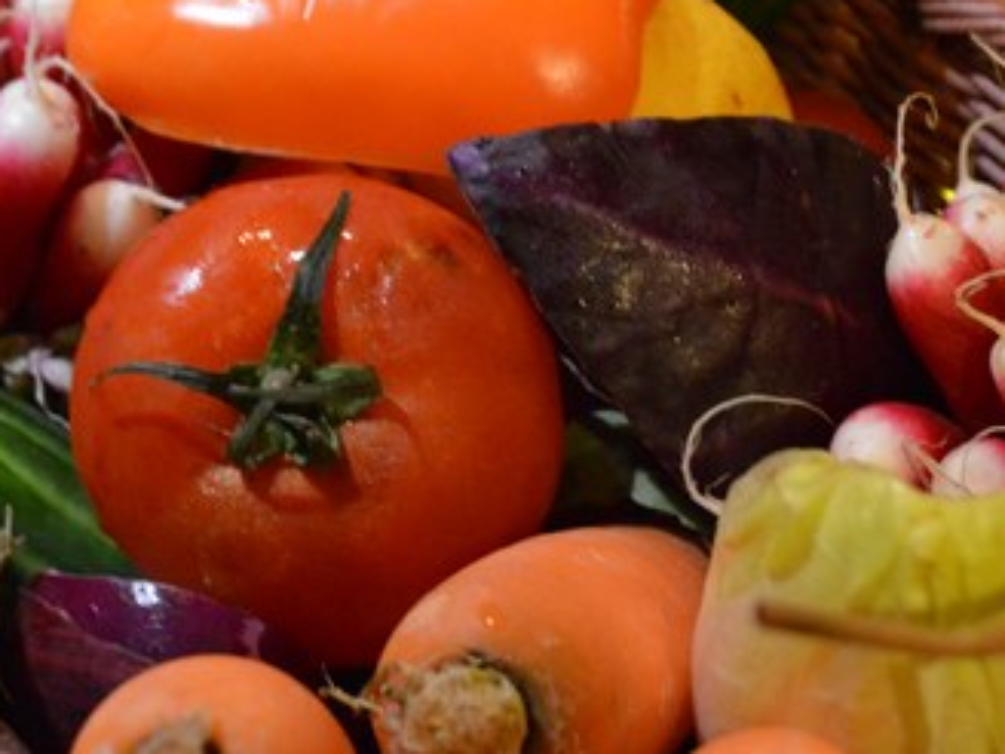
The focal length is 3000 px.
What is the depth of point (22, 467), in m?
0.593
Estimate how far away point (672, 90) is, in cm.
63.7
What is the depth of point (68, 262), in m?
0.630
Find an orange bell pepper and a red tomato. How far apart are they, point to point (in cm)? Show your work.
Orange bell pepper: at (378, 13), depth: about 61.4 cm
Red tomato: at (390, 458), depth: about 55.1 cm
Offset in the image plane: about 8.9 cm
Depth offset = 61.4 - 55.1 = 6.3 cm
Straight-line distance = sqrt(offset in the image plane^2 + depth offset^2) = sqrt(8.9^2 + 6.3^2) = 10.9 cm
